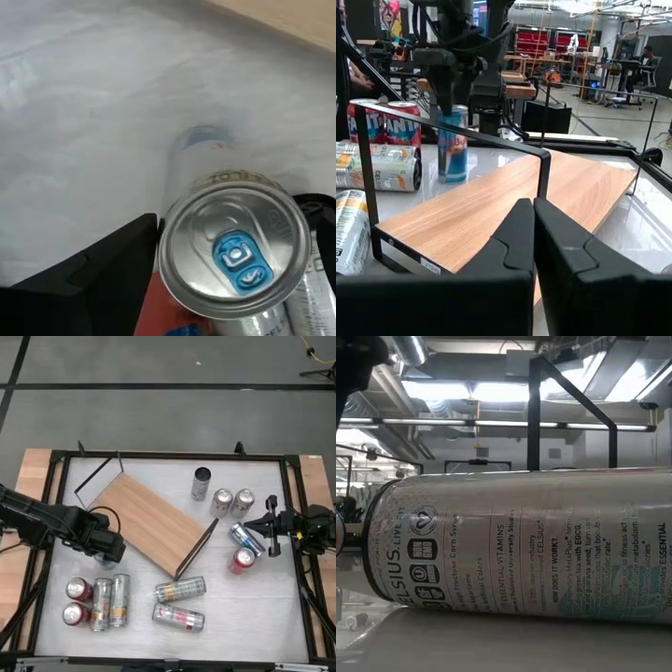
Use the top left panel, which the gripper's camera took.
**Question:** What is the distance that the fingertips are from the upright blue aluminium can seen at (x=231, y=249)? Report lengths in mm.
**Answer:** 9 millimetres

